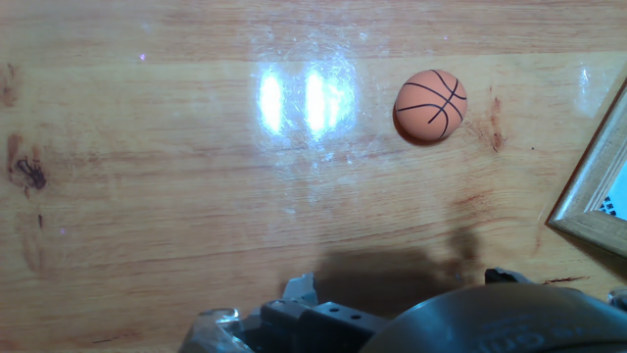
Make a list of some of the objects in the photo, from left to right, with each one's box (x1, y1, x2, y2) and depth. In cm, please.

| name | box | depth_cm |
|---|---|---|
| orange mini basketball | [396, 70, 467, 140] | 36.6 |
| wooden picture frame | [549, 83, 627, 257] | 40.1 |

